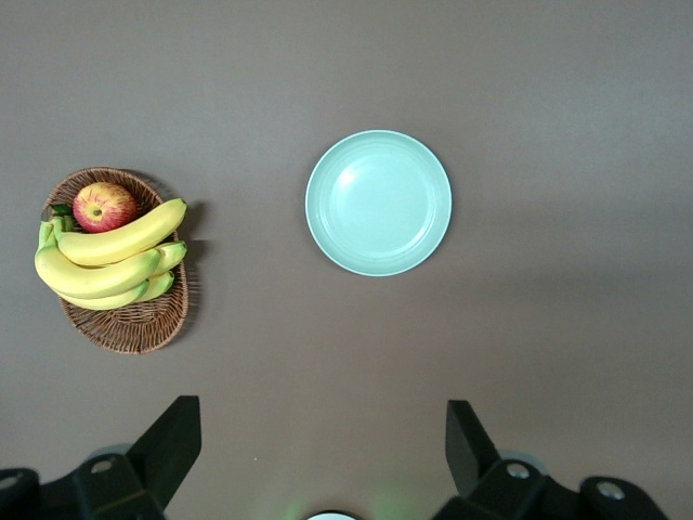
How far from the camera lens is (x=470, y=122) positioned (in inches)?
22.24

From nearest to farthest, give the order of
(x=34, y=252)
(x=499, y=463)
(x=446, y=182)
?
(x=499, y=463) < (x=446, y=182) < (x=34, y=252)

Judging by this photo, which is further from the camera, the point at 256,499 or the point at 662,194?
the point at 256,499

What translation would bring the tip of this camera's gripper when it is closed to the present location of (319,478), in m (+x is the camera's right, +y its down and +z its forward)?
(-0.040, 0.297, 0.538)

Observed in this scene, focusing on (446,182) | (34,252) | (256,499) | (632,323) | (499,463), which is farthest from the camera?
(256,499)

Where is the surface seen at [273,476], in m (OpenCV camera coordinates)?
(-0.130, 0.359, 0.708)

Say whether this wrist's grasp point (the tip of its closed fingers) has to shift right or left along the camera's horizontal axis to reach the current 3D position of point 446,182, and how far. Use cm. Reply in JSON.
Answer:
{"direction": "right", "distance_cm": 14.0}

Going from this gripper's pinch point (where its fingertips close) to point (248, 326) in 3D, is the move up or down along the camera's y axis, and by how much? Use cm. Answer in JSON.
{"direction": "down", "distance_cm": 3.4}

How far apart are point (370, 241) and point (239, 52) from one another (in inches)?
12.33

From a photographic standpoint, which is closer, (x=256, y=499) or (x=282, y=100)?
(x=282, y=100)

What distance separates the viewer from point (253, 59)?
22.30 inches

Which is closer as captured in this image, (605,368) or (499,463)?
(499,463)

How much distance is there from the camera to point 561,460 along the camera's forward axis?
0.661 metres

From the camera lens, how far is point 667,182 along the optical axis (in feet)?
1.849

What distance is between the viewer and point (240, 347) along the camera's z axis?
2.169 ft

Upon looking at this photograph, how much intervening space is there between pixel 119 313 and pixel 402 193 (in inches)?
18.65

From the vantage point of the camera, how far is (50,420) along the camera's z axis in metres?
0.716

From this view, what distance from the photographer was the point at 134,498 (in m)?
0.088

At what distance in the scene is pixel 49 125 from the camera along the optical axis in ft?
1.983

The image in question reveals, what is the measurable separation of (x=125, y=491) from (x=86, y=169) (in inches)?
24.05

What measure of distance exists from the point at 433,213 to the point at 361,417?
34.2 centimetres

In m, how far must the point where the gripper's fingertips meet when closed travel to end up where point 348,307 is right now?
0.469

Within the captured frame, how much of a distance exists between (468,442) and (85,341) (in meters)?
0.732

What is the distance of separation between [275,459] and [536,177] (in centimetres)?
60.1

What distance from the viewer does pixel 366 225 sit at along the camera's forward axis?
23.64 inches

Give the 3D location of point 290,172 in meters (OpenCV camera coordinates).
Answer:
(-0.084, -0.130, 0.597)

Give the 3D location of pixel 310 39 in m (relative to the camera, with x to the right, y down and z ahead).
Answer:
(-0.053, -0.300, 0.557)
